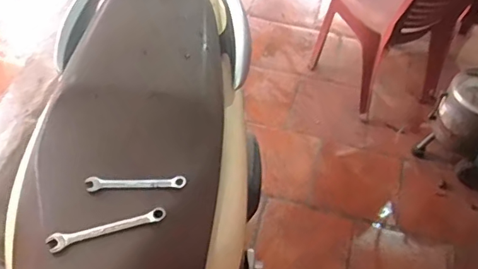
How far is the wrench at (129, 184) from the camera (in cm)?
78.2
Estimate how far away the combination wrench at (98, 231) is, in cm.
73.5
